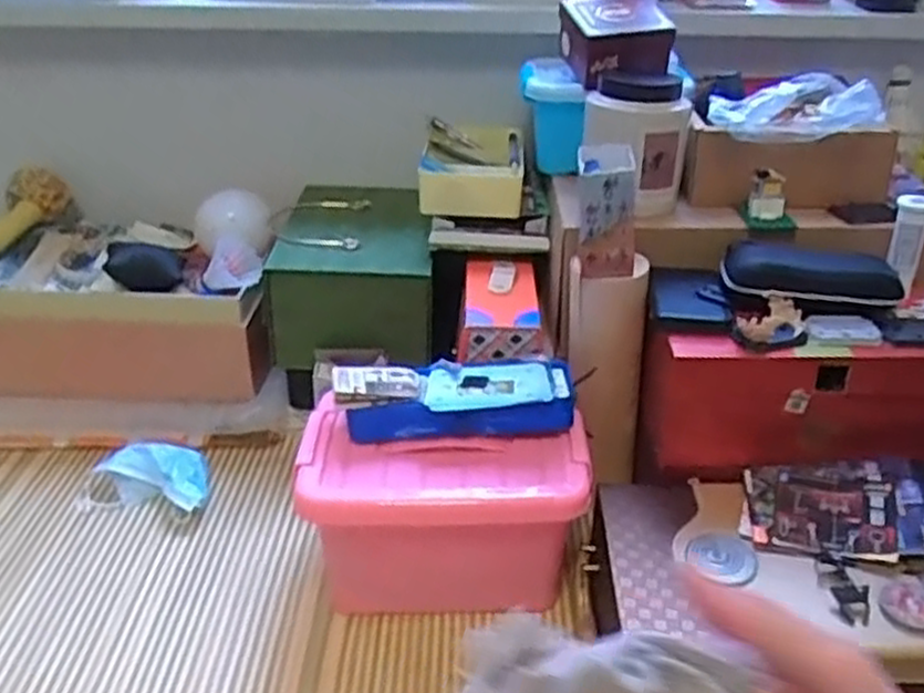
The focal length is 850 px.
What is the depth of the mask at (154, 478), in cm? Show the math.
Edges: (92, 472), (211, 482)
True span ≈ 12.8 cm
Span in pixels = √((211 - 92)² + (482 - 472)²) = 119 px
Distance from the camera = focal length · true span / span in pixels = 850 · 12.8 / 119 = 91.4 cm
